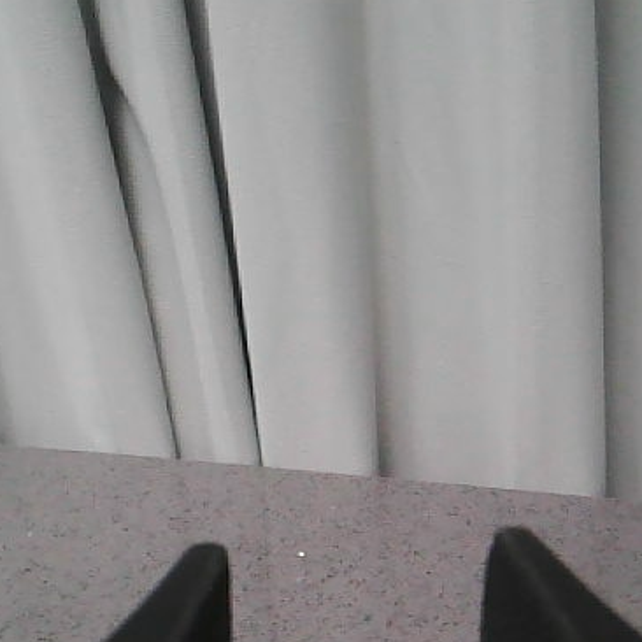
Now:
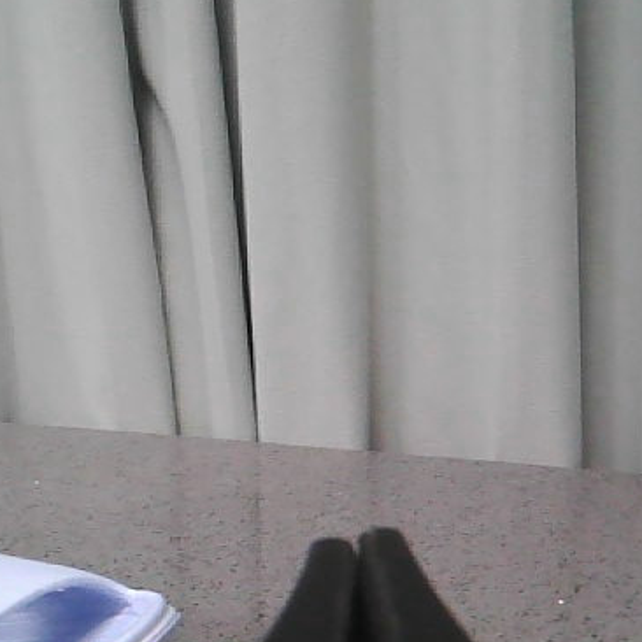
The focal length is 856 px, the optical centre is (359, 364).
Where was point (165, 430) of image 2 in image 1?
[164, 453]
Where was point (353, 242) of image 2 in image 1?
[353, 256]
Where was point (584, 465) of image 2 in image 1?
[610, 493]
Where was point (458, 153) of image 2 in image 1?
[466, 156]
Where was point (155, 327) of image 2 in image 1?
[145, 344]
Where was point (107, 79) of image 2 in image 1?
[70, 80]
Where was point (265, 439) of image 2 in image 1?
[269, 463]
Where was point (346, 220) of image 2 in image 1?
[344, 232]
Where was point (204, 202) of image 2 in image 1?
[187, 216]
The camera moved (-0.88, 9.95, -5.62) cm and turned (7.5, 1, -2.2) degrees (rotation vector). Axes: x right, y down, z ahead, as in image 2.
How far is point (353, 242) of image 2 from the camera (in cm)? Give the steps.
In image 1: (353, 256)
Lens distortion: small
Without the rotation = (353, 256) rotated by (-7.5, -1, 2.2) degrees = (340, 368)
Parallax in y = 368 − 242 = 126 px
Pixels from centre = 368 − 364 = 4 px
Depth = (focal length × move down − pixels from centre × move ahead) / parallax = (856 × 9.95 − 4 × (-5.62)) / 126 = (8517.2 − (-22.48)) / 126 = 8539.68 / 126 = 67.8 cm
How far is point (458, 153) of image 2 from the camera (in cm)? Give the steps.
In image 1: (466, 156)
Lens distortion: small
Without the rotation = (466, 156) rotated by (-7.5, -1, 2.2) degrees = (454, 276)
Parallax in y = 276 − 153 = 123 px
Pixels from centre = 276 − 364 = -88 px
Depth = (focal length × move down − pixels from centre × move ahead) / parallax = (856 × 9.95 − (-88) × (-5.62)) / 123 = (8517.2 − 494.56) / 123 = 8022.64 / 123 = 65.2 cm
